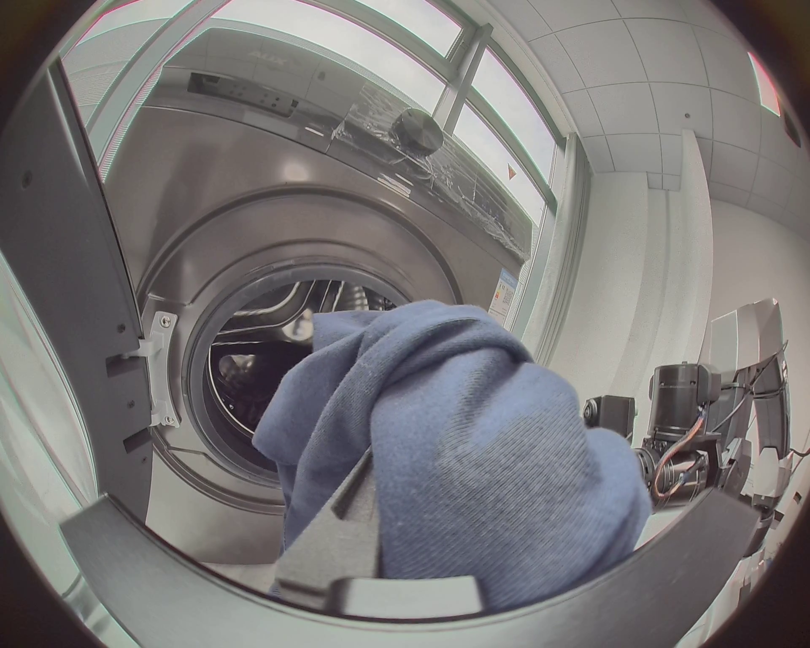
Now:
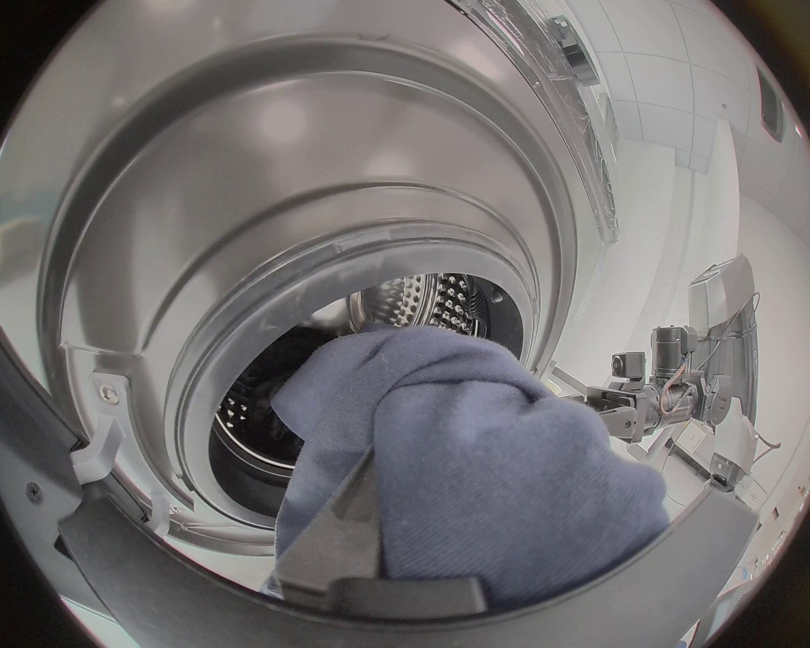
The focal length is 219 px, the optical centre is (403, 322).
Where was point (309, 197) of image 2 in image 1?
[263, 248]
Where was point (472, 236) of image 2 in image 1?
[340, 260]
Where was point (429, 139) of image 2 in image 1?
[310, 220]
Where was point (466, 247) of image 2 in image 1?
[336, 266]
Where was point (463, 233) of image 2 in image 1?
[334, 259]
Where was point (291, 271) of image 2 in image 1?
[255, 273]
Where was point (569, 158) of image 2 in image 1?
[415, 207]
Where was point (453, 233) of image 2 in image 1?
[327, 259]
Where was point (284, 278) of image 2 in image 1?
[252, 276]
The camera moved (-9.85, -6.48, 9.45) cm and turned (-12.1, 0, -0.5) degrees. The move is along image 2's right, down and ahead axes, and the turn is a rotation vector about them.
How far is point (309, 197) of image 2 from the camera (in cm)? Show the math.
In image 1: (263, 248)
Lens distortion: too large to triangulate
Estimated depth ≈ 6.2 cm
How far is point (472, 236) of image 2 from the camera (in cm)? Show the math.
In image 1: (340, 260)
Lens distortion: small
With the camera's turn undone = (340, 260) rotated by (12.1, 0, 0.5) degrees = (335, 205)
Disparity in x = 335 − 472 = -137 px
Pixels from centre = 335 − 403 = -68 px
Depth = (focal length × move right − pixels from centre × move ahead) / disparity = (219 × (-9.85) − (-68) × 9.45) / (-137) = (-2157.15 − (-642.6)) / (-137) = -1514.55 / (-137) = 11.1 cm
